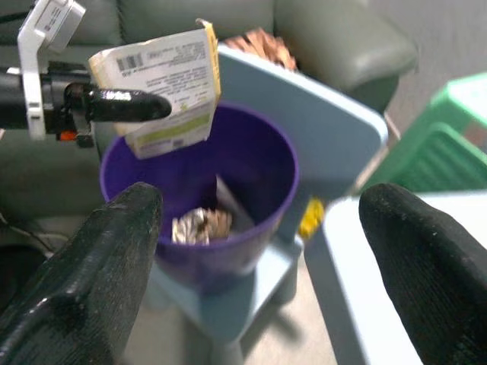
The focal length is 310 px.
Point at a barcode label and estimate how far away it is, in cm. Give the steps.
Pixel: (129, 62)
Edge pixels: (118, 65), (142, 59)
Apparent size = √((142 − 118)² + (65 − 59)²) = 25 px
Real size ≈ 2.3 cm
Distance = focal length × real size / apparent size = 310 × 2.3 / 25 = 28.5 cm
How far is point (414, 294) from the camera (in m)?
0.07
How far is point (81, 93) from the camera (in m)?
0.26
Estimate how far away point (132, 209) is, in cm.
7.7
